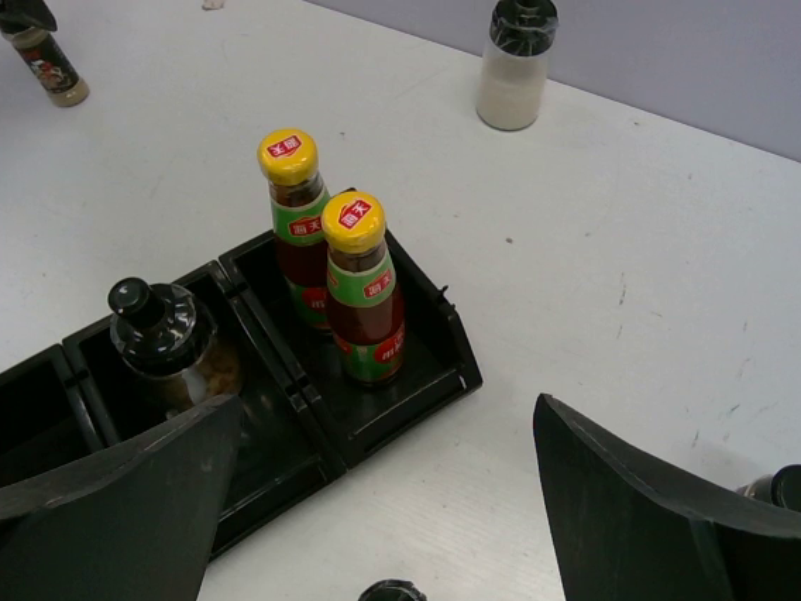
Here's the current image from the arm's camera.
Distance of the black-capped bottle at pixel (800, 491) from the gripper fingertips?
288 mm

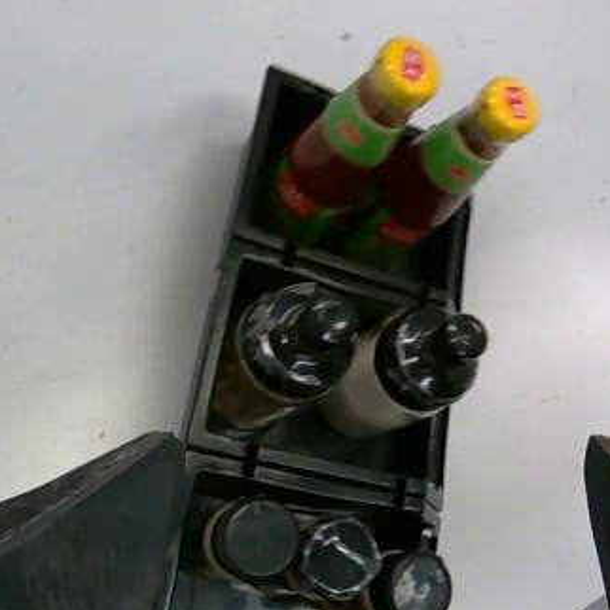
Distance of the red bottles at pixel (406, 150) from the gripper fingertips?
320 mm

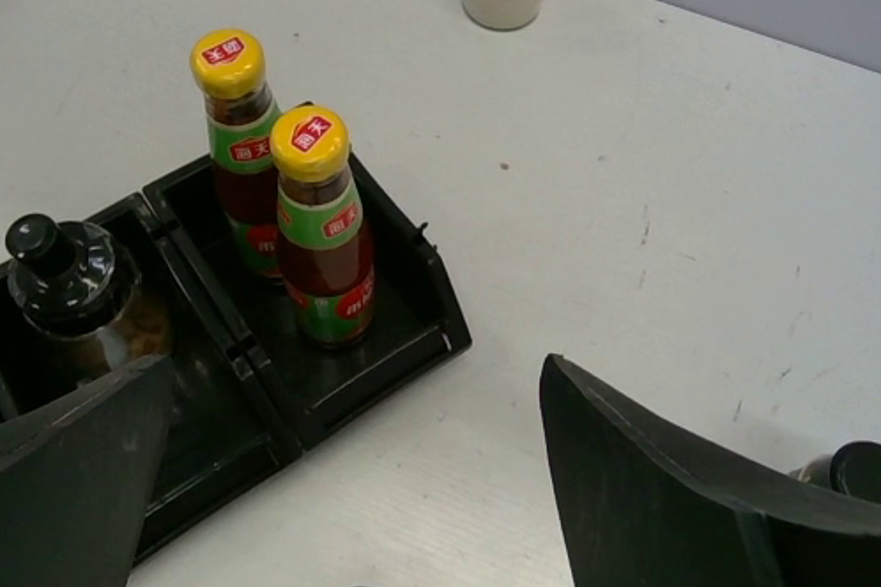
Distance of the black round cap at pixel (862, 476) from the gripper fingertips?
287 mm

